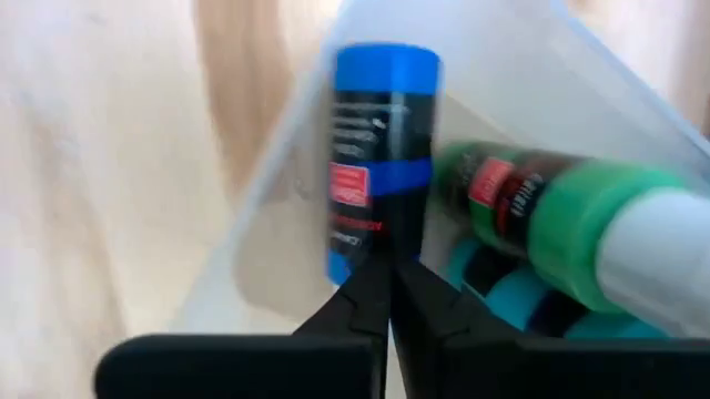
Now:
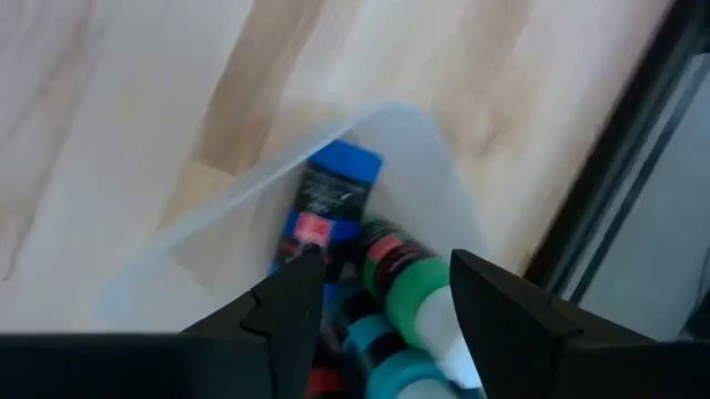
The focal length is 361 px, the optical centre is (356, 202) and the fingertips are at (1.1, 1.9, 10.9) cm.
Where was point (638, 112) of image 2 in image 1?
out of view
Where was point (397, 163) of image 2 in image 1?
[460, 57]
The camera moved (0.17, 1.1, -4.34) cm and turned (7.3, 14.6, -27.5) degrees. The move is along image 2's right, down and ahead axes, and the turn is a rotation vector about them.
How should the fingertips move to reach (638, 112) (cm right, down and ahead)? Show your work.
In image 1: out of view, so can't triangulate
Estimated depth ≈ 22.9 cm
Right of the camera ≈ 18.1 cm
Down from the camera ≈ -5.8 cm
Offset = (right, down, depth) - fingertips = (18.1, -5.8, 22.9) - (1.1, 1.9, 10.9) = (17.0, -7.7, 12.0) cm
Between the fingers? no
